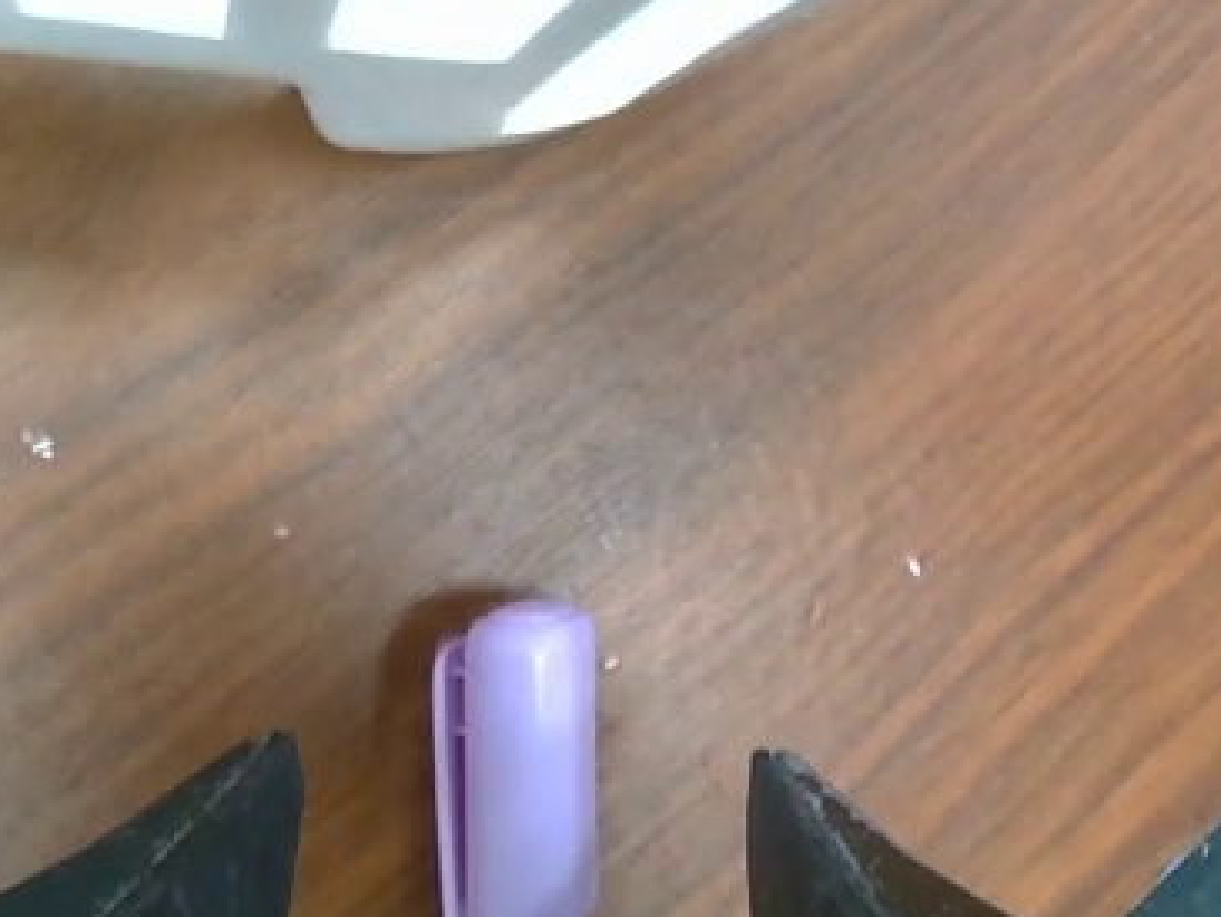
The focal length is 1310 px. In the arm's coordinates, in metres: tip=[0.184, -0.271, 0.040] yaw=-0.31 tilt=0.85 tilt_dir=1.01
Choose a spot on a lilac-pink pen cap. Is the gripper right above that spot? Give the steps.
Lilac-pink pen cap: pixel (520, 674)
Where the gripper would land: (498, 758)
Offset right in the picture ≈ 0.003 m
Offset up in the picture ≈ 0.010 m
Picture right, in the arm's axes = (cos(yaw), sin(yaw)) = (cos(-0.31), sin(-0.31)) = (0.952, -0.305)
Picture up, in the arm's axes = (-sin(yaw), cos(yaw)) = (0.305, 0.952)
Move = offset right × picture right + offset up × picture up = 0.003 × (0.952, -0.305) + 0.010 × (0.305, 0.952) = (0.006, 0.009) m
Target = tip + move = (0.184, -0.271) + (0.006, 0.009) = (0.190, -0.262) m
Length of the move = √(0.006² + 0.009²) = 0.011 m
Lined up (within 0.02 m)? 0.011 < 0.02, so yes
